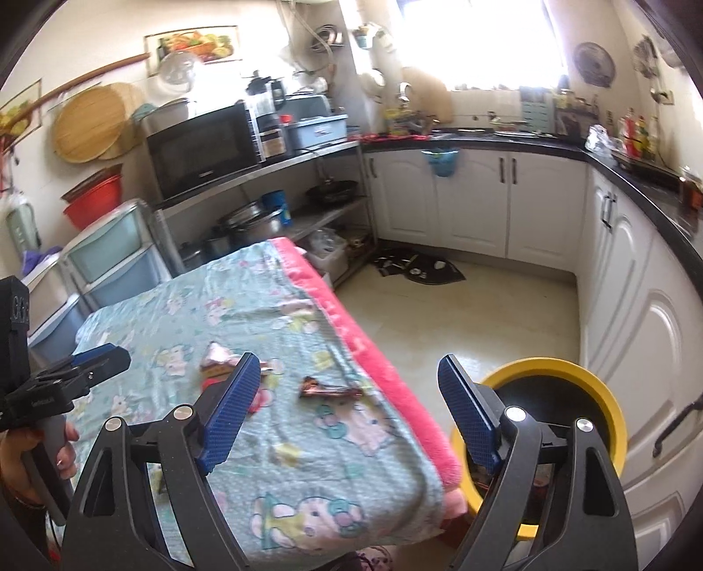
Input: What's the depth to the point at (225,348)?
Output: about 16.9 in
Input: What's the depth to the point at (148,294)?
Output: about 27.3 in
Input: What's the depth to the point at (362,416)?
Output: about 11.2 in
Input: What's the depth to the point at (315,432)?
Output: about 10.9 in
